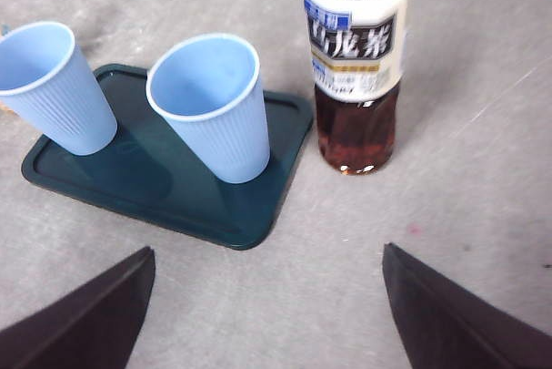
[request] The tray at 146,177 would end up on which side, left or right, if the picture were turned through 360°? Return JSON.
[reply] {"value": "left"}
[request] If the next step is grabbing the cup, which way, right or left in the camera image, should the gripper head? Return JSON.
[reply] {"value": "left"}
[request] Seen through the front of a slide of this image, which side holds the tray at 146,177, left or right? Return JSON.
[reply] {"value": "left"}
